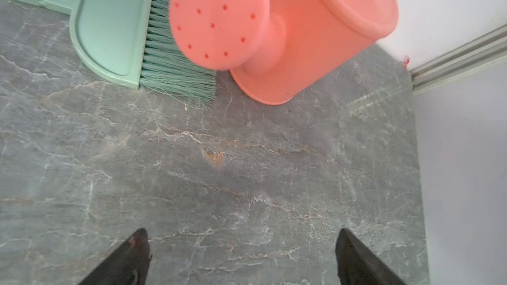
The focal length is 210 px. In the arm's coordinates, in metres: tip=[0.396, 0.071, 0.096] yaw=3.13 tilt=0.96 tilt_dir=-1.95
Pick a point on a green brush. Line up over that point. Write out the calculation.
Green brush: at (116, 5)
Spot straight below the gripper: (193, 232)
Gap right in the picture ≈ -0.086 m
Gap up in the picture ≈ 0.161 m
Picture right, in the arm's axes = (cos(yaw), sin(yaw)) = (cos(3.13), sin(3.13)) = (-1.000, 0.012)
Picture up, in the arm's axes = (-sin(yaw), cos(yaw)) = (-0.012, -1.000)
Move = gap right × picture right + gap up × picture up = -0.086 × (-1.000, 0.012) + 0.161 × (-0.012, -1.000) = (0.084, -0.162) m
Goal = tip + move = (0.396, 0.071) + (0.084, -0.162) = (0.480, -0.091) m
Distance to move = √(0.084² + (-0.162)²) = 0.182 m
Lined up before moving (within 0.02 m)? 0.182 ≥ 0.02, so no
